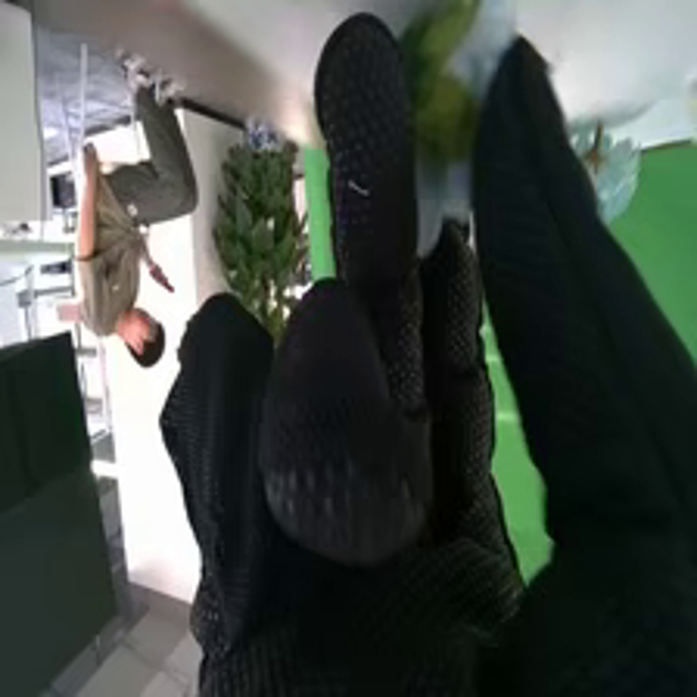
[request] pixel (502, 446) vs pixel (160, 642), which is further away
[reply] Pixel (160, 642).
[request] Can you estimate how far pixel (172, 570) is from pixel (502, 446)?
[reply] 2.78 m.
[request] How far does pixel (262, 281) sit from pixel (29, 623)?
[reply] 2.28 m.
